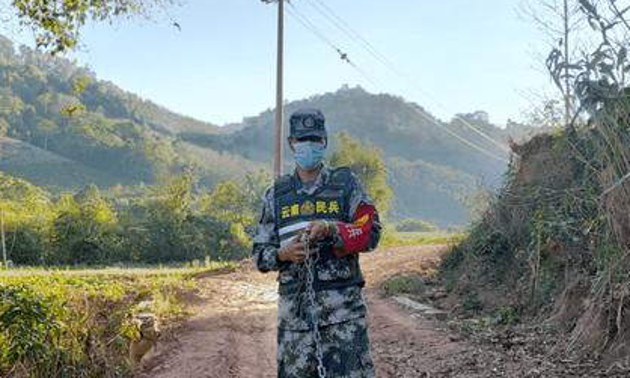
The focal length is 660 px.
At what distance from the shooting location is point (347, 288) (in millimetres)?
3587

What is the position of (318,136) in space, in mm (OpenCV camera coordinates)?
(17, -298, 3714)

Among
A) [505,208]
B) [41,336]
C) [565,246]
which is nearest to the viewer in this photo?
[41,336]

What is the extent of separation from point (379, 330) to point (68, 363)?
5.08 m

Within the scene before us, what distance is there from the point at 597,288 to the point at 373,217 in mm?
5231

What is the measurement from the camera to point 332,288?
11.7 feet

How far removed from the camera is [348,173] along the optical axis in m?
3.71

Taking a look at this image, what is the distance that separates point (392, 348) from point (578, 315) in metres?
2.42

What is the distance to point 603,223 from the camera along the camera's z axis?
8.37 metres

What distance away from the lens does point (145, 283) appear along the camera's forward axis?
14.2 metres

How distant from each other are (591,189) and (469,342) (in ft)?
8.43

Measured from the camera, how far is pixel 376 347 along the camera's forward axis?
9.65 metres

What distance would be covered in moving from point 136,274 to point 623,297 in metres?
13.0

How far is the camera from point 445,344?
30.8 feet

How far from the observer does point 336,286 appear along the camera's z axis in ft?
11.7

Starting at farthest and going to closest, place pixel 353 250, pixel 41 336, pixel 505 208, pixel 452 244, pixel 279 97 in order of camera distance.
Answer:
pixel 279 97 > pixel 452 244 > pixel 505 208 > pixel 41 336 > pixel 353 250

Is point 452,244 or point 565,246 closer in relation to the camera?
point 565,246

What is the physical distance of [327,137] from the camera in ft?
12.6

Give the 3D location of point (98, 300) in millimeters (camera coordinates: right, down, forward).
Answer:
(-3694, 1906, 11088)

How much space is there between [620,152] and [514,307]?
13.2ft

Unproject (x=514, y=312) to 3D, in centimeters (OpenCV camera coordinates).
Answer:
(298, 185, 1044)

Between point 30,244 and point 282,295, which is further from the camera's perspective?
point 30,244

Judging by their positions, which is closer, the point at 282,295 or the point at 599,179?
the point at 282,295
